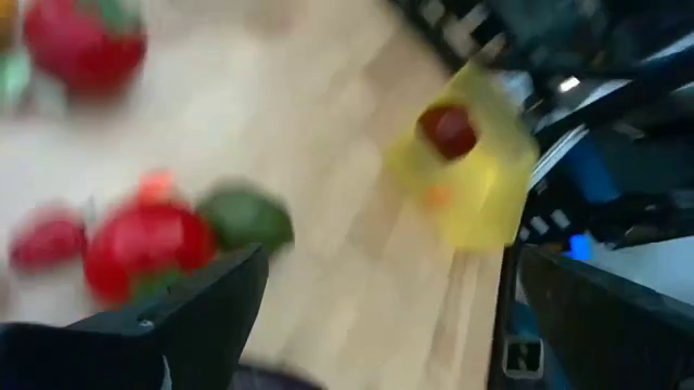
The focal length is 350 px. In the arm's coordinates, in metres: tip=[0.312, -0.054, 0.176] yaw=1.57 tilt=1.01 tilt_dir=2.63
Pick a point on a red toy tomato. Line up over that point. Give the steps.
Red toy tomato: at (85, 38)
Spot straight below the gripper: (199, 324)
Error right in the picture ≈ -0.113 m
Error up in the picture ≈ 0.150 m
Picture right, in the arm's axes = (cos(yaw), sin(yaw)) = (cos(1.57), sin(1.57)) = (0.001, 1.000)
Picture up, in the arm's axes = (-sin(yaw), cos(yaw)) = (-1.000, 0.001)
Move = error right × picture right + error up × picture up = -0.113 × (0.001, 1.000) + 0.150 × (-1.000, 0.001) = (-0.150, -0.113) m
Target = tip + move = (0.312, -0.054) + (-0.150, -0.113) = (0.162, -0.167) m
Length of the move = √((-0.150)² + (-0.113)²) = 0.188 m
Lined up before moving (within 0.02 m)? 0.188 ≥ 0.02, so no
